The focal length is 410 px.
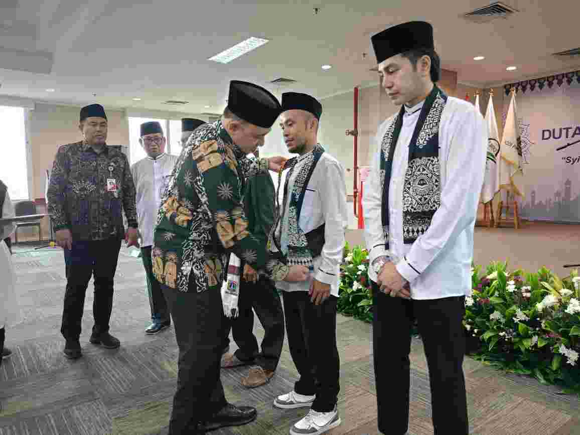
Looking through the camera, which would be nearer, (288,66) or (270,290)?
(270,290)

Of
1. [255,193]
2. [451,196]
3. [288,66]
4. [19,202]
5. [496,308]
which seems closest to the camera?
[451,196]

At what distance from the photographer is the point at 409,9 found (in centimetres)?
478

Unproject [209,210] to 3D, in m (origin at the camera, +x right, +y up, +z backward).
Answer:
(-0.25, 0.02, -1.27)

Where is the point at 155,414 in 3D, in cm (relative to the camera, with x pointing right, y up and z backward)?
(-66, -96, -201)

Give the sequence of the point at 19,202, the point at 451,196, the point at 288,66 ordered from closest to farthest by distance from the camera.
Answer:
the point at 451,196, the point at 288,66, the point at 19,202

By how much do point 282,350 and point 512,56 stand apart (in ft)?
21.4

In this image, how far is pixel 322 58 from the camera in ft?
22.3

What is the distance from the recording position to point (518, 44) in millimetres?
6168

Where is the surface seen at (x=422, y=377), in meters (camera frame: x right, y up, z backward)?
(0.75, -0.90, -2.32)

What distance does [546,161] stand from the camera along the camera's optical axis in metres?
8.38

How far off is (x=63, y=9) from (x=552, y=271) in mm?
6135

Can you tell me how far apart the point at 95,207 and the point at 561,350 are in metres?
2.78

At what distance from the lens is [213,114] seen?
12516 millimetres

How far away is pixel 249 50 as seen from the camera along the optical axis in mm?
6289

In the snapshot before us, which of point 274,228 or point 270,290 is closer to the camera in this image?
point 274,228

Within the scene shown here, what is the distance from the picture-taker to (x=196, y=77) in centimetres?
789

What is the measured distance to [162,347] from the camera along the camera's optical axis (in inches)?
112

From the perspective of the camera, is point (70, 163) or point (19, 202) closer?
point (70, 163)

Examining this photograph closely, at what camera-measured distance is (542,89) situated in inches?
326

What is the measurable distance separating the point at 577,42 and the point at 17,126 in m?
11.4

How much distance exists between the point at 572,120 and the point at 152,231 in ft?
27.2

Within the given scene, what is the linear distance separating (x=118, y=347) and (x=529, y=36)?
6.43m
